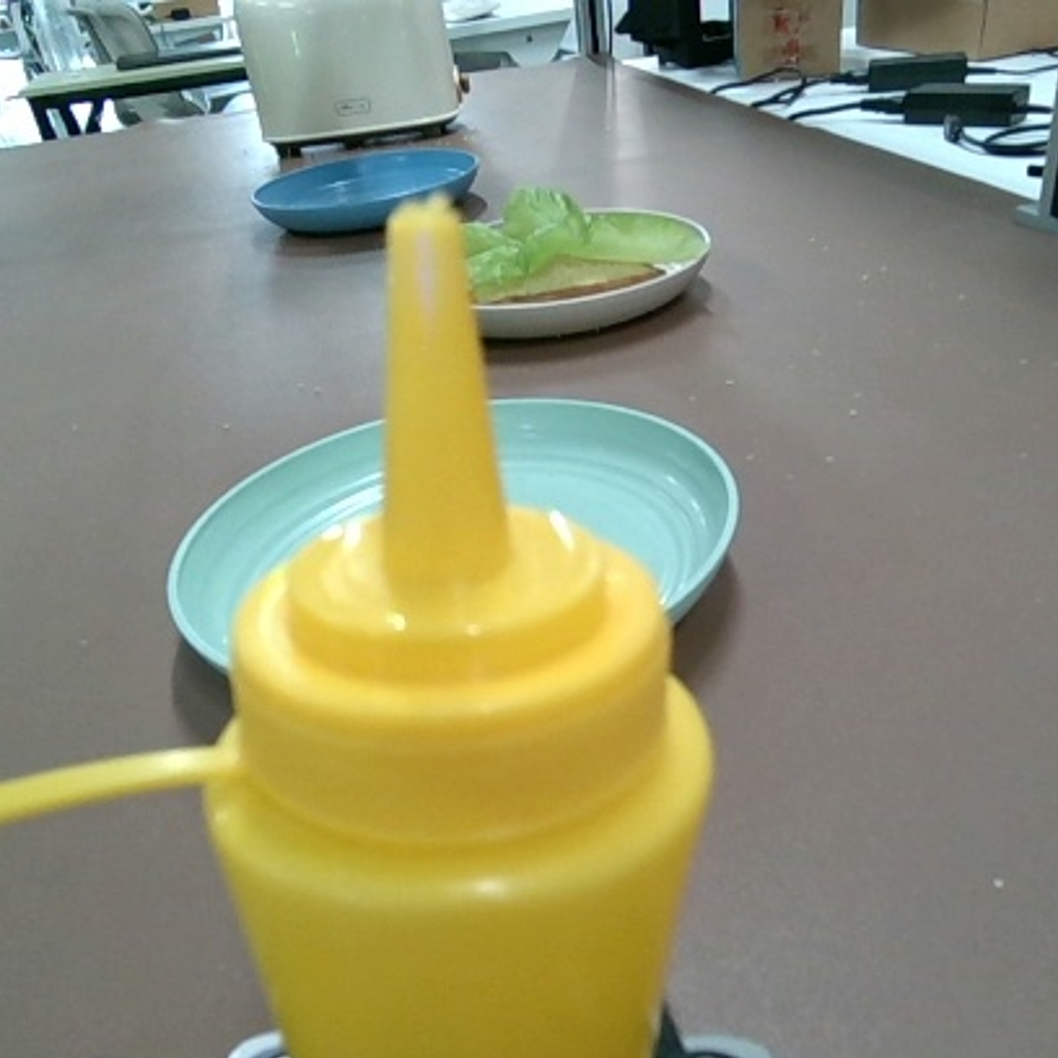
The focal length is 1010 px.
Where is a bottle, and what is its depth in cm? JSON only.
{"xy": [457, 815], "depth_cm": 6.6}
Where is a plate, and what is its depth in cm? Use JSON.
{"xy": [641, 481], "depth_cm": 39.5}
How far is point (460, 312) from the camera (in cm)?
6.7
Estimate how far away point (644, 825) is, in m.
0.07
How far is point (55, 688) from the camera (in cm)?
34.2
